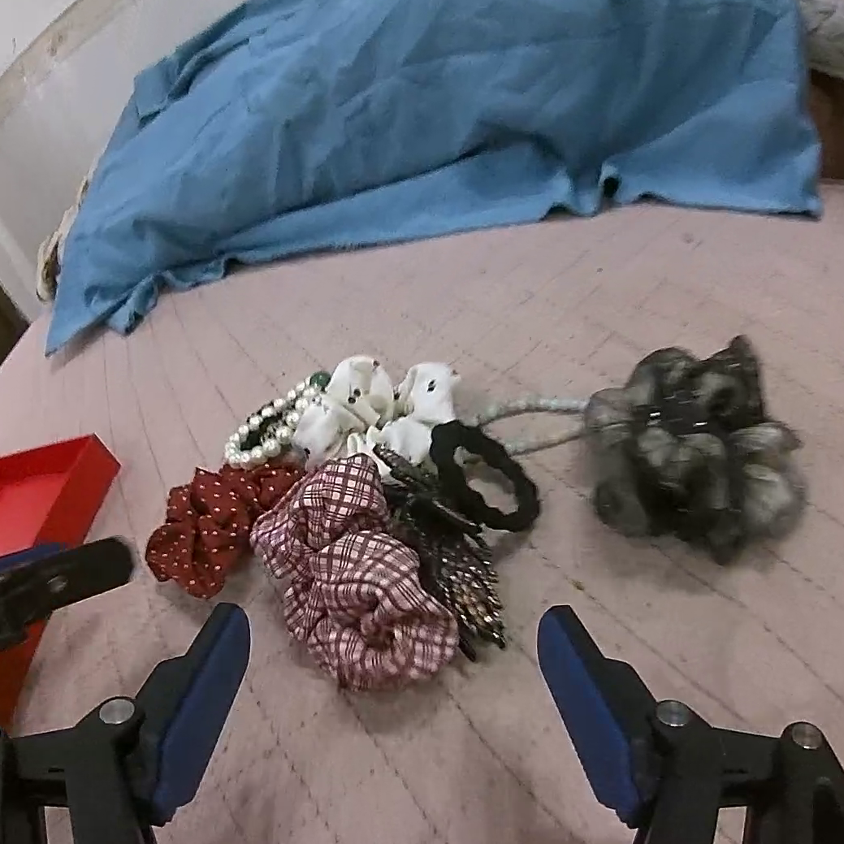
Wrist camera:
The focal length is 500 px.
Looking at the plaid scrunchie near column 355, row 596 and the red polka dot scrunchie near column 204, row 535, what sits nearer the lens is the plaid scrunchie.
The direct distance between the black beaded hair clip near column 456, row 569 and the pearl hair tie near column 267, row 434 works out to 4.9 inches.
